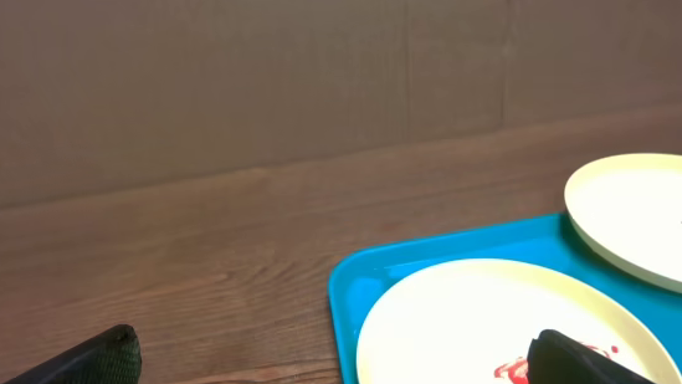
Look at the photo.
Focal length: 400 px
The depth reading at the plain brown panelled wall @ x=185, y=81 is 55 centimetres.
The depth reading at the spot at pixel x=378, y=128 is 62 centimetres.
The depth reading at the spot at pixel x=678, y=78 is 64 centimetres.
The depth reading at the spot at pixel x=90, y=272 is 42 centimetres.
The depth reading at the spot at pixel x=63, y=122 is 56 centimetres.
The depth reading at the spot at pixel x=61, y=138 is 57 centimetres.
